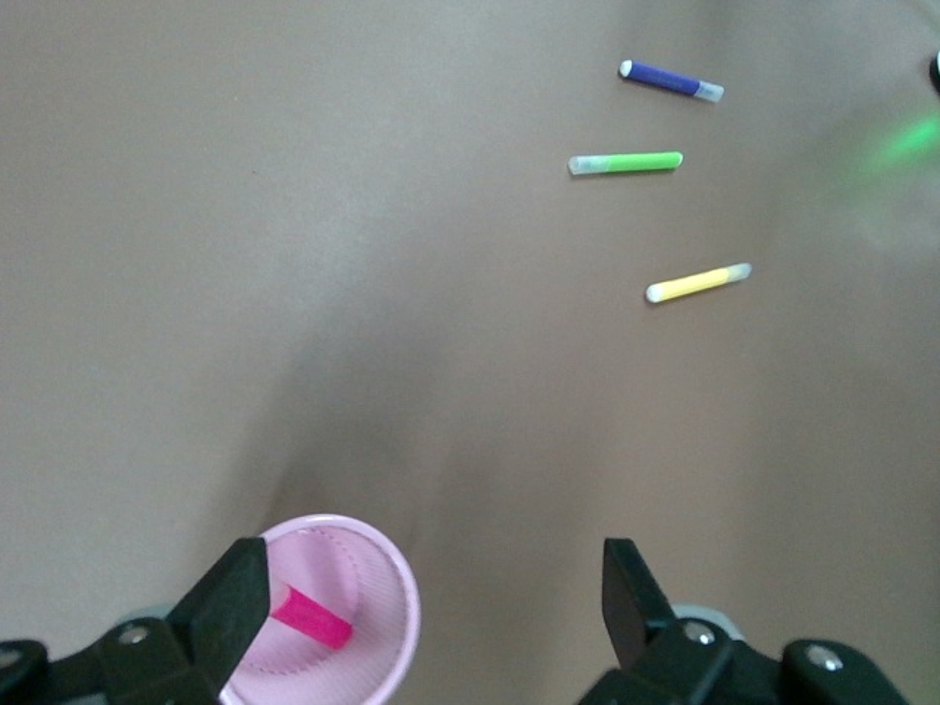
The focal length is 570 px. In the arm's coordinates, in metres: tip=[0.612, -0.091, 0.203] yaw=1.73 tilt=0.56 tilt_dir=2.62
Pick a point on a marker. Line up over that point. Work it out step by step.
Marker: at (312, 619)
Where the gripper would land: (336, 569)
Offset right in the picture ≈ -0.019 m
Offset up in the picture ≈ -0.022 m
Picture right, in the arm's axes = (cos(yaw), sin(yaw)) = (cos(1.73), sin(1.73)) = (-0.159, 0.987)
Picture up, in the arm's axes = (-sin(yaw), cos(yaw)) = (-0.987, -0.159)
Move = offset right × picture right + offset up × picture up = -0.019 × (-0.159, 0.987) + (-0.022) × (-0.987, -0.159) = (0.025, -0.015) m
New position = tip + move = (0.612, -0.091) + (0.025, -0.015) = (0.637, -0.106) m
Distance to move = √(0.025² + (-0.015)²) = 0.029 m
Lined up to begin with (within 0.02 m)? 0.029 ≥ 0.02, so no
